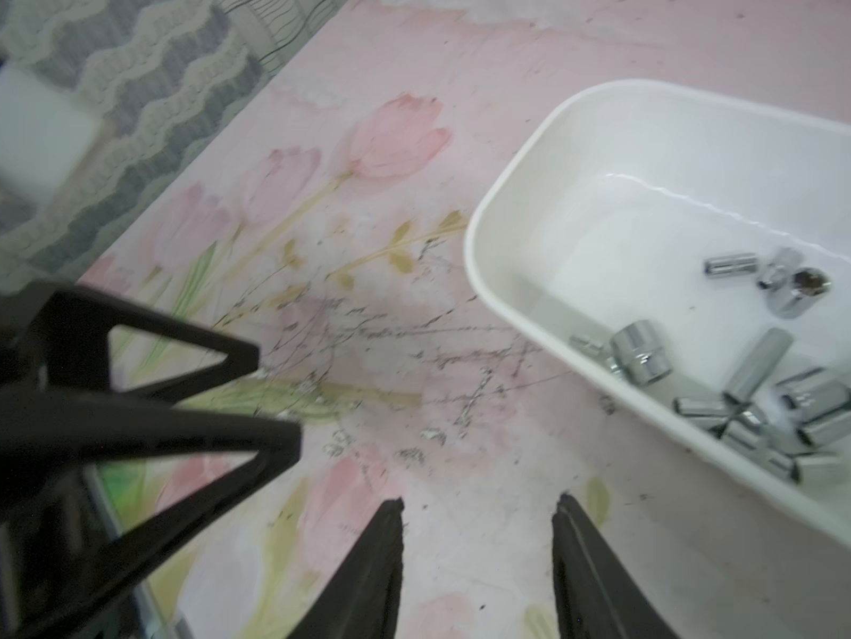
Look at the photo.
- Euclidean distance to the thin socket at <770, 349> from fingertips: 19.4 cm
- camera range to the small chrome socket at <792, 298>: 20.1 cm
- left or right the small chrome socket at <792, 298>: right
